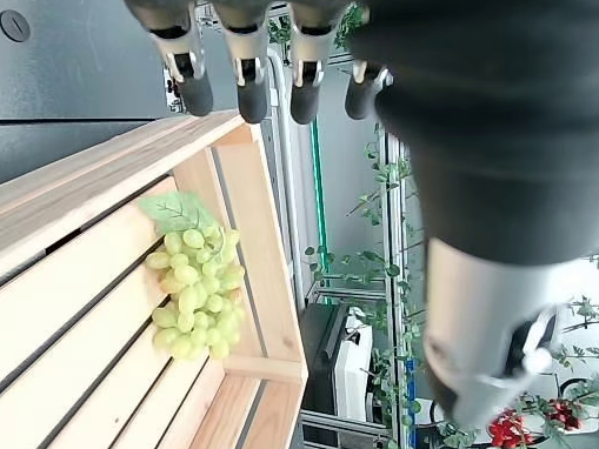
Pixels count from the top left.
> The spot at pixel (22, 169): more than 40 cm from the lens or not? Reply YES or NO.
NO
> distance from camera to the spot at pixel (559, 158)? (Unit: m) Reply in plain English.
The estimated depth of the spot at pixel (559, 158) from the camera is 0.048 m.
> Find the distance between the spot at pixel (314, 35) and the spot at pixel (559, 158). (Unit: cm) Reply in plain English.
The distance from the spot at pixel (314, 35) to the spot at pixel (559, 158) is 11.2 cm.
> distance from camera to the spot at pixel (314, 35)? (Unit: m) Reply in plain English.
Seen from the camera, the spot at pixel (314, 35) lies at a depth of 0.138 m.
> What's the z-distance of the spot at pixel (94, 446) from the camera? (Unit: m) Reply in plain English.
The spot at pixel (94, 446) sits 0.278 m from the camera.
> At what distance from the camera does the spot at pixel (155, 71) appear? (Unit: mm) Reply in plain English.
In this image, the depth of the spot at pixel (155, 71) is roughly 397 mm.
